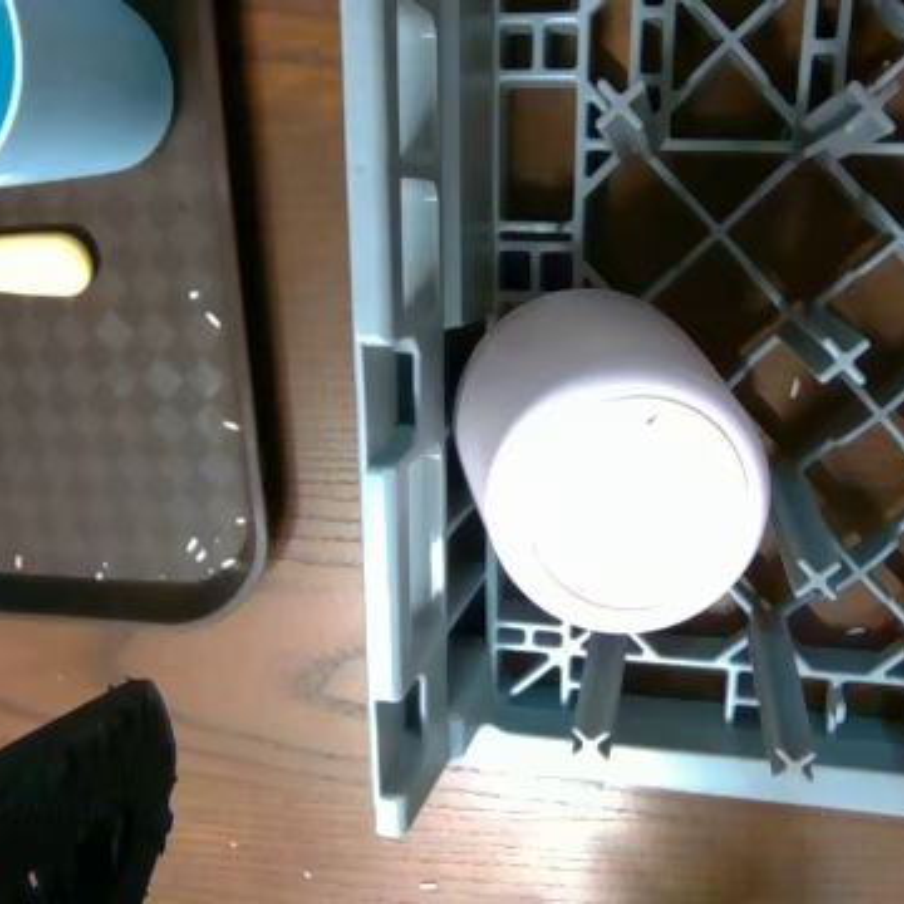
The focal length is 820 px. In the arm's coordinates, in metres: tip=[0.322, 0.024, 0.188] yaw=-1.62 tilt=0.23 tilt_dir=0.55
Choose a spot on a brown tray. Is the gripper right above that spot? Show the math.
Brown tray: at (71, 403)
Spot straight below the gripper: (598, 546)
Offset right in the image ≈ -0.216 m
Offset up in the image ≈ -0.002 m
Image right, in the arm's axes = (cos(yaw), sin(yaw)) = (cos(-1.62), sin(-1.62)) = (-0.049, -0.999)
Image up, in the arm's axes = (-sin(yaw), cos(yaw)) = (0.999, -0.049)
Move = offset right * image right + offset up * image up = -0.216 * (-0.049, -0.999) + (-0.002) * (0.999, -0.049) = (0.009, 0.216) m
New position = tip + move = (0.322, 0.024) + (0.009, 0.216) = (0.331, 0.240) m
Distance to move = sqrt(0.009^2 + 0.216^2) = 0.216 m
Lined up (within 0.02 m)? 0.216 >= 0.02, so no
